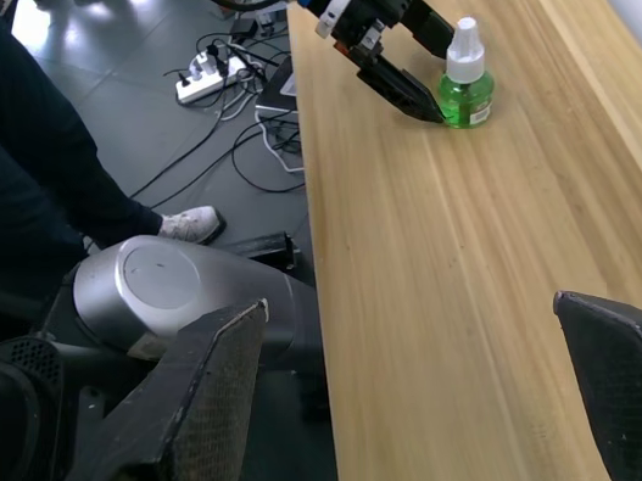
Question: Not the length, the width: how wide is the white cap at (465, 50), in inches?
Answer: 1.1 inches

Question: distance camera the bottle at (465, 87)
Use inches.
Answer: 14.8 inches

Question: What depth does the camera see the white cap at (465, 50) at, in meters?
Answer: 0.354 meters

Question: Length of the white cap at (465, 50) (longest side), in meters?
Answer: 0.047 meters

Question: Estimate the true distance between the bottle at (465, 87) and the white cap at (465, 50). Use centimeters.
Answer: 3.0 centimeters

